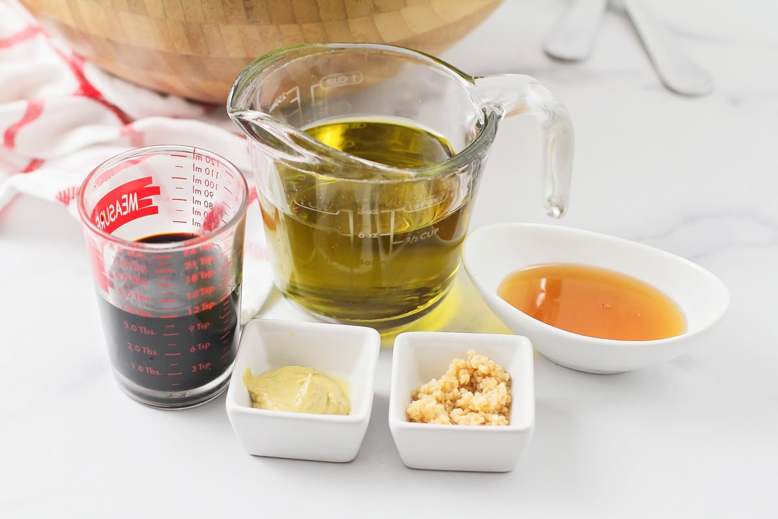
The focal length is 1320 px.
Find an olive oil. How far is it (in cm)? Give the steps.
Location: (369, 227)
Edge pixels: (292, 300), (450, 148)
Apparent span = sqrt((450 - 292)^2 + (300 - 148)^2) = 219 px
True span ≈ 8.1 cm
Depth = focal length * true span / apparent span = 1320 * 8.1 / 219 = 48.8 cm
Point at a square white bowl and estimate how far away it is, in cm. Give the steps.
Location: (314, 355)
Edge pixels: (249, 453), (358, 327)
Apparent span = sqrt((358 - 249)^2 + (453 - 327)^2) = 167 px
True span ≈ 5.9 cm
Depth = focal length * true span / apparent span = 1320 * 5.9 / 167 = 46.6 cm
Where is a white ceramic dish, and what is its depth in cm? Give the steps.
Location: (604, 253)
Edge pixels: (462, 258), (716, 321)
Apparent span = sqrt((716 - 462)^2 + (321 - 258)^2) = 262 px
True span ≈ 10.2 cm
Depth = focal length * true span / apparent span = 1320 * 10.2 / 262 = 51.4 cm
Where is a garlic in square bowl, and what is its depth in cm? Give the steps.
Location: (473, 395)
Edge pixels: (390, 386), (533, 414)
Apparent span = sqrt((533 - 390)^2 + (414 - 386)^2) = 146 px
True span ≈ 5.1 cm
Depth = focal length * true span / apparent span = 1320 * 5.1 / 146 = 46.1 cm
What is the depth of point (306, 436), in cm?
44.9
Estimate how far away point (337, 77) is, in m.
0.527
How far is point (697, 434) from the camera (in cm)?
47.8
